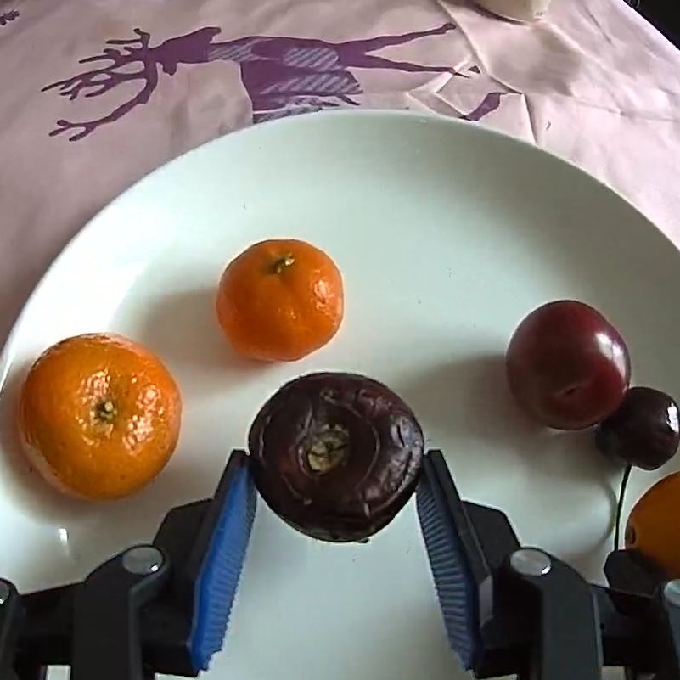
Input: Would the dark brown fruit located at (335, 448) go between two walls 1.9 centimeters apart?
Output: nope
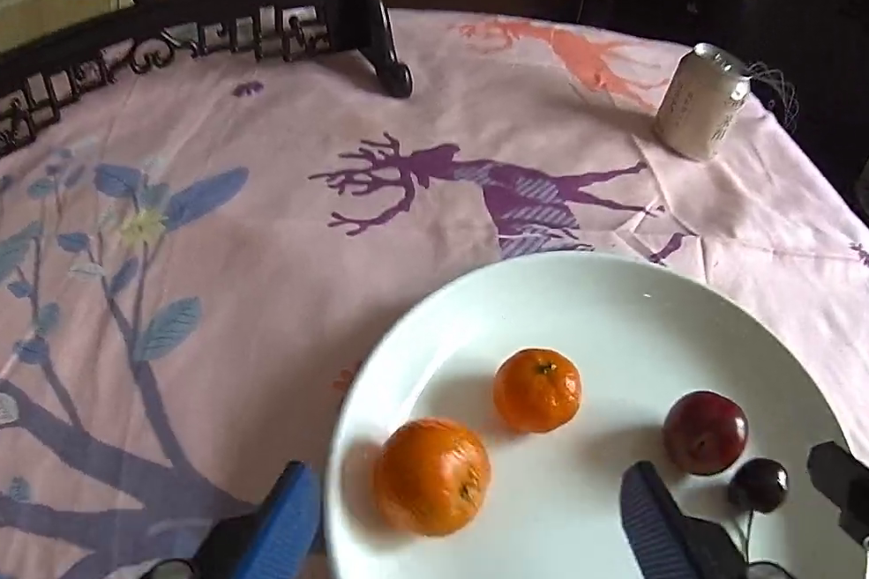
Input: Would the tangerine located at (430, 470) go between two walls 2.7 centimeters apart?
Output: nope
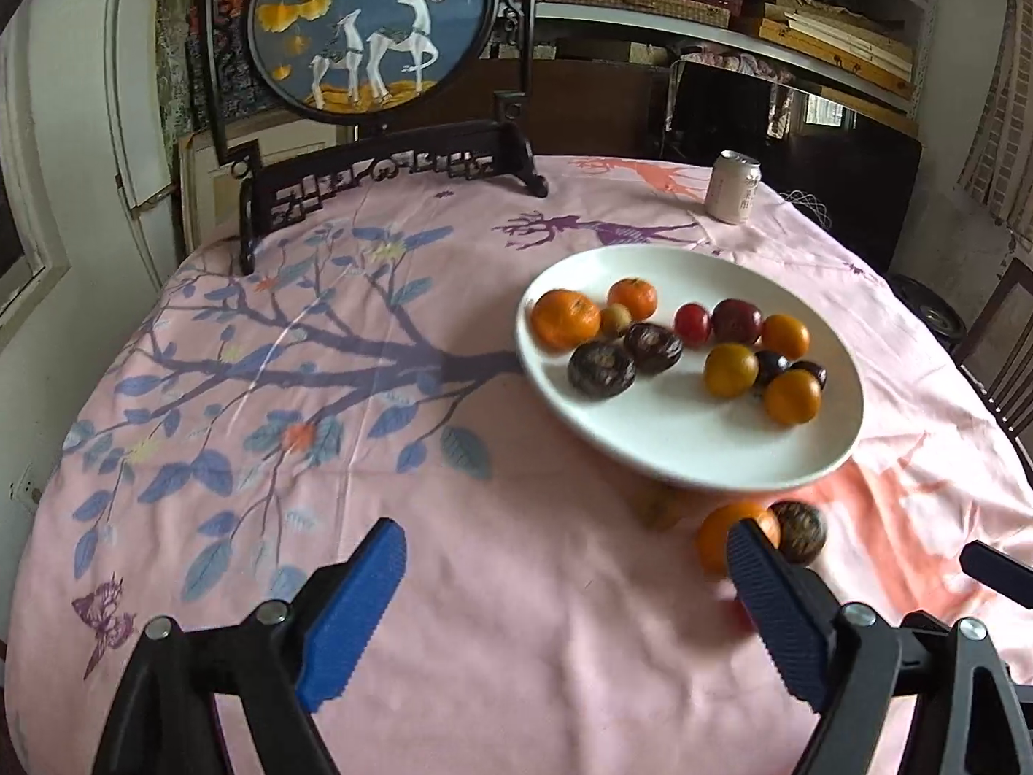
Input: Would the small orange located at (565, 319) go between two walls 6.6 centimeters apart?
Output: yep
